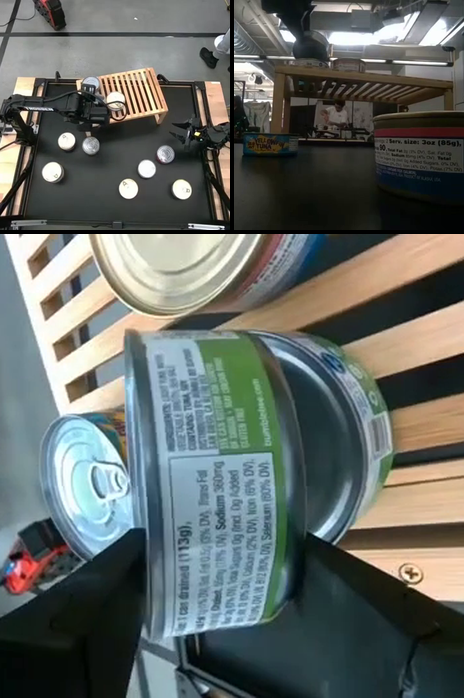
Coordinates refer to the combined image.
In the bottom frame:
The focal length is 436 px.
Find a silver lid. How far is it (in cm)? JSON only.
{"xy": [90, 483], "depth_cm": 23.1}
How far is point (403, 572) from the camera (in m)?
0.163
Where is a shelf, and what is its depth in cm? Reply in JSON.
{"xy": [447, 430], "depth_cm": 14.0}
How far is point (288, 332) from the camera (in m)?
0.144
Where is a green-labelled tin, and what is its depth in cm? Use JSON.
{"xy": [252, 483], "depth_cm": 9.3}
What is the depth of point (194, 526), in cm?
9.2
